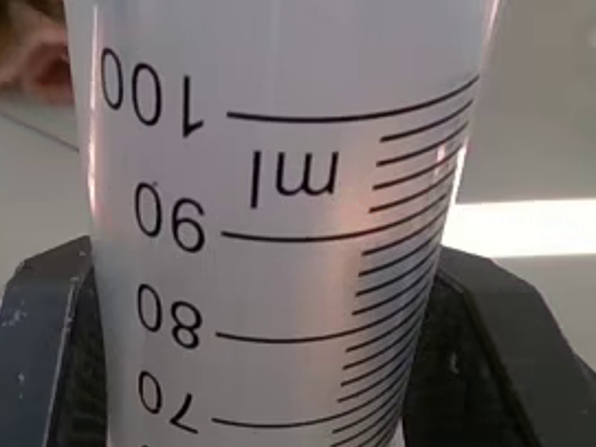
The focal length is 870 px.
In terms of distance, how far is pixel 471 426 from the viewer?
70 millimetres

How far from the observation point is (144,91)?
6.0 centimetres

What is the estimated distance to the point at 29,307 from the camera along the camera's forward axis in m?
0.069

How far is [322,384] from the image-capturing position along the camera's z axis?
72mm

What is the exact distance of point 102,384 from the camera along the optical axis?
0.077 m

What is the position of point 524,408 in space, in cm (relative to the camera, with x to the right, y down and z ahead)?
(1.6, 1.3, 6.4)

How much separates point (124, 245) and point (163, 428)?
0.018m

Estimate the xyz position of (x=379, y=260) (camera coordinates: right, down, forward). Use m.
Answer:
(0.006, 0.003, 0.068)

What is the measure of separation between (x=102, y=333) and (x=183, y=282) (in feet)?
0.048

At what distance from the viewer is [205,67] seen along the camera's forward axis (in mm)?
58

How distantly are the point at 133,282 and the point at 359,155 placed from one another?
0.070 feet

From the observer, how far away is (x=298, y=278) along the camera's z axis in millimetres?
65

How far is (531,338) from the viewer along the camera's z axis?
7.0 centimetres

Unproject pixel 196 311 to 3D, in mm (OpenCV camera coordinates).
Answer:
(-8, 7, 67)

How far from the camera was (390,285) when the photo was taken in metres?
0.070

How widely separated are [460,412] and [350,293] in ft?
0.046

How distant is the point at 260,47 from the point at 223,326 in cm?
2.3
